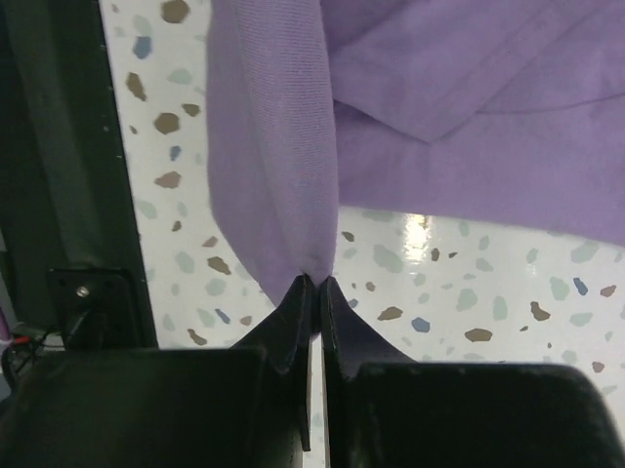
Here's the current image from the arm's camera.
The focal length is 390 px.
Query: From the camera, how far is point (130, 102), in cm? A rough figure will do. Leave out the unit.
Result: 27
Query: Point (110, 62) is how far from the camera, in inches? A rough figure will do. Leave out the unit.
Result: 10
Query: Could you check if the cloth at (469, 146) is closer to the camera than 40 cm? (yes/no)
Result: yes
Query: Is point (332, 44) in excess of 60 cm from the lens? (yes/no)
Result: no
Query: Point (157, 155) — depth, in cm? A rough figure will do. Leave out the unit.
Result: 28
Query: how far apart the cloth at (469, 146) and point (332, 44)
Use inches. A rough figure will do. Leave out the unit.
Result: 4
